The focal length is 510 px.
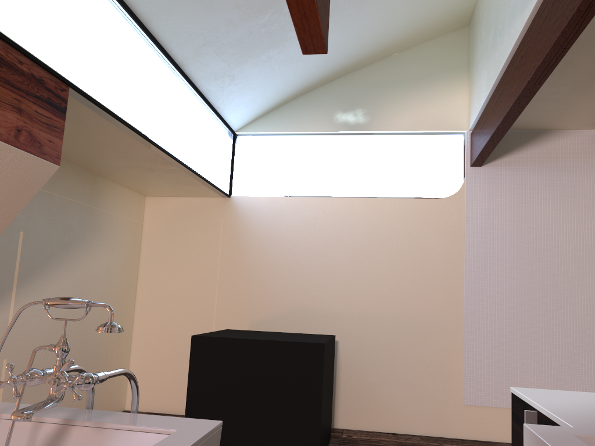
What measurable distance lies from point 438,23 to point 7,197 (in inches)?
146

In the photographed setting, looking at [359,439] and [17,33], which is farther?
[359,439]

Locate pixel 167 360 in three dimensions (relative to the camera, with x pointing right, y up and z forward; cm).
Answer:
(-114, -102, 452)

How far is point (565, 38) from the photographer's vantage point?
2.23 meters

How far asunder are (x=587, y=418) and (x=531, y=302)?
3437mm

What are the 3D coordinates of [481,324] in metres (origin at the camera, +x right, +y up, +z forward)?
(1.48, -0.65, 4.13)

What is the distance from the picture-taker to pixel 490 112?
356 centimetres

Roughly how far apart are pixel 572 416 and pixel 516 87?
7.84 ft

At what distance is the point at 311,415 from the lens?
3.19 m

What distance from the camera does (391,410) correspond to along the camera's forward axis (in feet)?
13.7

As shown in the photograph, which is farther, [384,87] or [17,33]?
[384,87]

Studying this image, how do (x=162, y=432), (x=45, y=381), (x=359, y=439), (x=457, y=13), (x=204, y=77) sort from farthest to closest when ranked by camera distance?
(x=457, y=13)
(x=359, y=439)
(x=204, y=77)
(x=162, y=432)
(x=45, y=381)

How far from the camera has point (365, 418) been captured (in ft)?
13.8

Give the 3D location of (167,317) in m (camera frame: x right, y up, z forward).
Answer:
(-1.15, -0.66, 4.55)

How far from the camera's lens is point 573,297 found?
4051 mm

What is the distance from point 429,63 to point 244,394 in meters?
3.22

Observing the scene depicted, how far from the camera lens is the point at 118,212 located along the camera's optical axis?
4.26m

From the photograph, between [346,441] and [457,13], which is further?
[457,13]

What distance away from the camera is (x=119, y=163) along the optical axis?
356 centimetres

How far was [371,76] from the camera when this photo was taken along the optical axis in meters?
4.61

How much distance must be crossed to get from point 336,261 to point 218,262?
104 centimetres

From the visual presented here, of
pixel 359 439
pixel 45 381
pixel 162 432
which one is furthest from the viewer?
pixel 359 439

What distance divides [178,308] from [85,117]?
2268mm
